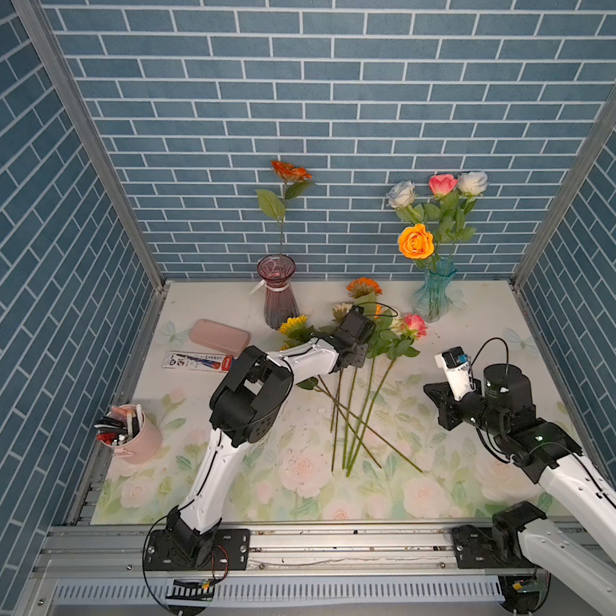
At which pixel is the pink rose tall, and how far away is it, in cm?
(447, 215), 97.0 cm
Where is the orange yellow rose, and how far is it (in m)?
(415, 242), 0.827 m
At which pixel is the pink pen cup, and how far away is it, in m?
(136, 436), 0.789 m
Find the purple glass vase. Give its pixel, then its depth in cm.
(277, 269), 101.1 cm
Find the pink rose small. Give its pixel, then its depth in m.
(414, 326), 1.066 m
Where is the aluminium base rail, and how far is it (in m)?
(294, 571), 0.733 m
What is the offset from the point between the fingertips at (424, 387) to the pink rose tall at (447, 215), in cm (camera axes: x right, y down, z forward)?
10.5, -40.9, 17.4
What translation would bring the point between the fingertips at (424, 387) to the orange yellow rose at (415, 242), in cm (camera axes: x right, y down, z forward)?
-1.2, -31.3, 3.1
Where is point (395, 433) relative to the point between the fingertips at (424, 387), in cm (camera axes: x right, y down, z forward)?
-3.8, 13.4, 11.9
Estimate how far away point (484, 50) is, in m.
0.77
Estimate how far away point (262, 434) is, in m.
0.60
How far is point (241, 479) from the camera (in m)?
0.84
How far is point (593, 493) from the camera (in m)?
0.49
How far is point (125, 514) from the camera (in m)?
0.80
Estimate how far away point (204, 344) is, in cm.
107.6
